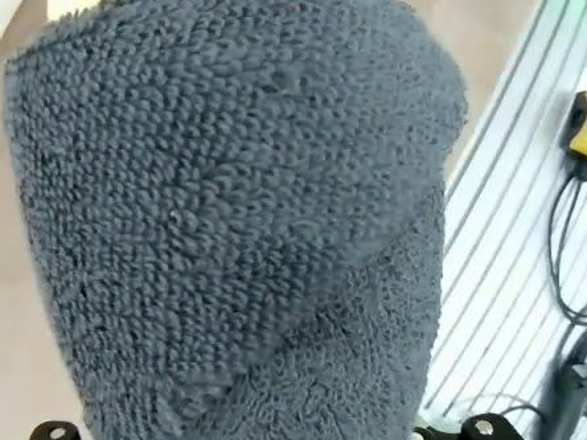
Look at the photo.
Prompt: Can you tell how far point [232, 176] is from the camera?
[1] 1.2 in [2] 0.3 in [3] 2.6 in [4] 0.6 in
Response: 3

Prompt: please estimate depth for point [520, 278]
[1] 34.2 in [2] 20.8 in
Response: 2

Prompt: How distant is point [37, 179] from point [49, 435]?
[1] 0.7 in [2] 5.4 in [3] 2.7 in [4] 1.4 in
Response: 3

